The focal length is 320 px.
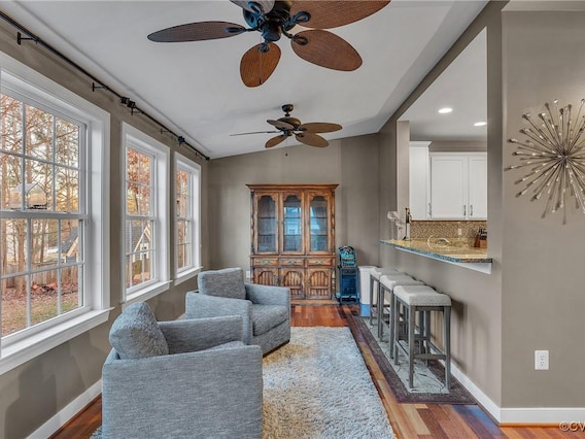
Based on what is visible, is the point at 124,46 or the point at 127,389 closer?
the point at 127,389

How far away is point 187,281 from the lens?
15.0ft

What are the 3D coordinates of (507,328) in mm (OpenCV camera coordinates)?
(1401, 708, 2082)

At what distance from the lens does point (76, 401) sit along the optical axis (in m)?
2.21

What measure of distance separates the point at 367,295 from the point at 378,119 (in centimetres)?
254

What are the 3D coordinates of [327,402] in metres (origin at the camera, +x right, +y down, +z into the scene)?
(0.25, 1.31, 2.30)

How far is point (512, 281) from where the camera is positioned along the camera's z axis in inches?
82.0

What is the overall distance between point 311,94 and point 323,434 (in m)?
2.96

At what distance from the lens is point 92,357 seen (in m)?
2.40

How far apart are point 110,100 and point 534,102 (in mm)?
3139

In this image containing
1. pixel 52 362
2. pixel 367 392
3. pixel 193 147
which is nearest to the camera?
pixel 52 362

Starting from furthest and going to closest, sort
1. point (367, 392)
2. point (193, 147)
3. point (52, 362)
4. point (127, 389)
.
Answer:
point (193, 147)
point (367, 392)
point (52, 362)
point (127, 389)

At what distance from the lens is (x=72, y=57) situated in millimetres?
2127

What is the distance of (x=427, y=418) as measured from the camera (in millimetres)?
2137

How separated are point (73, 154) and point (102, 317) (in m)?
1.26

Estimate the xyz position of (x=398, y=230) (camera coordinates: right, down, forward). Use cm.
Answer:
(148, 15, 447)

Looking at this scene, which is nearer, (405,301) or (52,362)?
(52,362)

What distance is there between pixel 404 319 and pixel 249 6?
11.0 feet

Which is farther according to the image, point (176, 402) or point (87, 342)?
point (87, 342)

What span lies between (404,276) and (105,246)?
2.90m

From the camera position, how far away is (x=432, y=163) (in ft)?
15.6

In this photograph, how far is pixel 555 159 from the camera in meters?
2.06

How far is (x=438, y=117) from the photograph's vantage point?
158 inches
